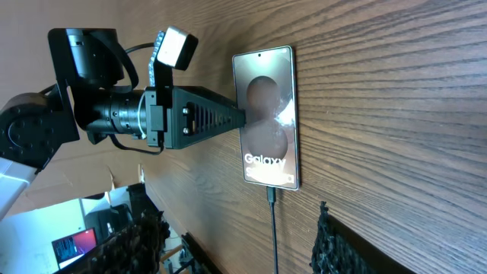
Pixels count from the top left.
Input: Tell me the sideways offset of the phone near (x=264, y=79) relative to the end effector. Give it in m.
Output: 0.026 metres to the right
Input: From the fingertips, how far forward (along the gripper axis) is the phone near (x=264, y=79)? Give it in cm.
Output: roughly 22.6 centimetres
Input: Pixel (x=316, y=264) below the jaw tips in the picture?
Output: yes
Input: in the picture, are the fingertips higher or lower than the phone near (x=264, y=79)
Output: lower
